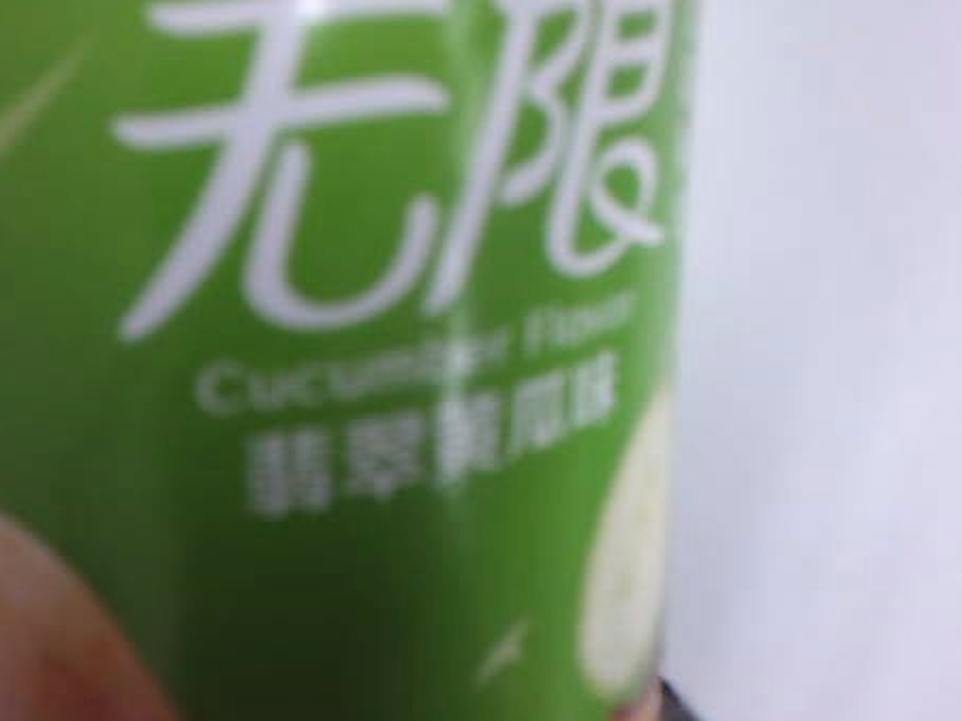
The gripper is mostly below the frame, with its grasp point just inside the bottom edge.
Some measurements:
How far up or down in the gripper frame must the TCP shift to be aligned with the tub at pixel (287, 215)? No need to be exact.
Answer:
Up: 54 mm.
